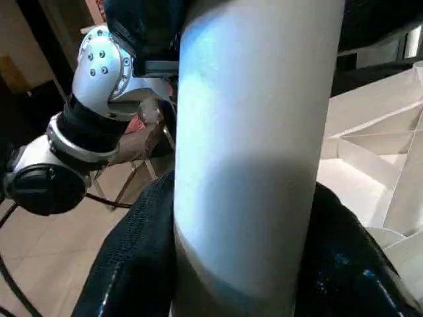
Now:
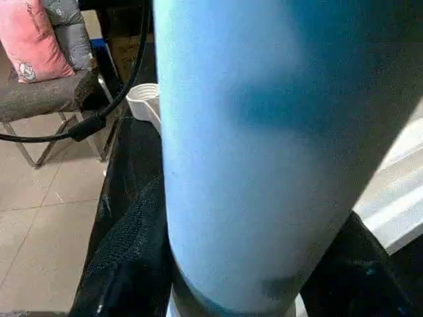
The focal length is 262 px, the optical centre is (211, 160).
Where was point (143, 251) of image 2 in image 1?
on the gripper
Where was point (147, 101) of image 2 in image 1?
hidden
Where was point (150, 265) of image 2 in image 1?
on the gripper
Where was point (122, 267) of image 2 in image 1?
on the gripper
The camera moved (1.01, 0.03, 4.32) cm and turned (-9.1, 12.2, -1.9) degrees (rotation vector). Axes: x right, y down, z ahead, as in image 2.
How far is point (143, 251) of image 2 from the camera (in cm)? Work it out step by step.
In image 1: it moves with the camera, so can't triangulate
Depth ≈ 6.4 cm
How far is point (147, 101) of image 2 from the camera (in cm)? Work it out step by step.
In image 1: hidden, so can't triangulate
Depth ≈ 37.1 cm
